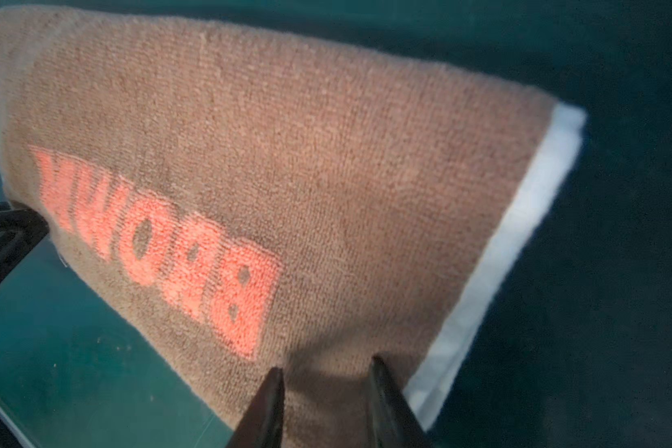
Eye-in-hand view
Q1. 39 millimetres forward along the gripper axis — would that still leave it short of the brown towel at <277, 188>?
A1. No.

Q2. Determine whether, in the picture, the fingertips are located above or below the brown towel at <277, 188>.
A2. Below.

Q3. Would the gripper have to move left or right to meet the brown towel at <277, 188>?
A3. Left.

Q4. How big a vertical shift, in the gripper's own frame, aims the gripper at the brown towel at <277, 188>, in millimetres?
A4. Up 59 millimetres.

